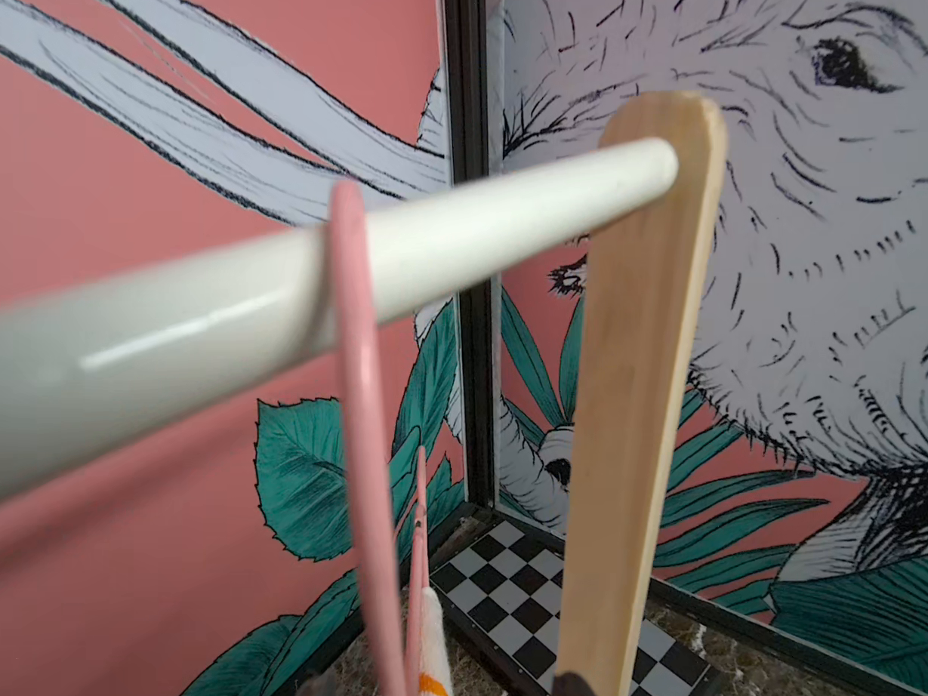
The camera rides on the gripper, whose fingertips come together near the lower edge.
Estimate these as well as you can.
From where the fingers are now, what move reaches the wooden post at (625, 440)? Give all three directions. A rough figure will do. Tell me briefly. Looks like 6 cm right, 1 cm up and 7 cm forward.
